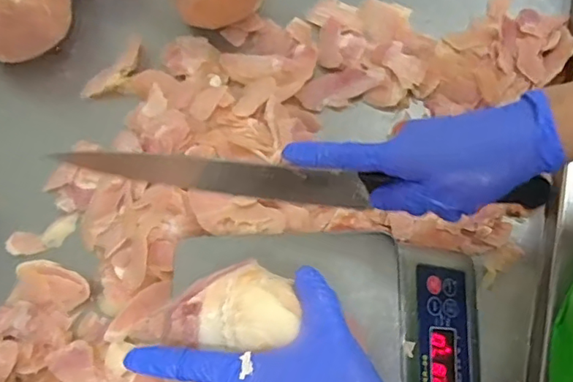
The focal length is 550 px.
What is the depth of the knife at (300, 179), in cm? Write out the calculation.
Opposite edges: (56, 160), (551, 191)
Physical span across the line of sight ≈ 37.5 cm
Span in the image = √((551 − 56)² + (191 − 160)²) = 496 px
Distance from the camera = focal length × physical span / span in the image = 550 × 37.5 / 496 = 41.6 cm
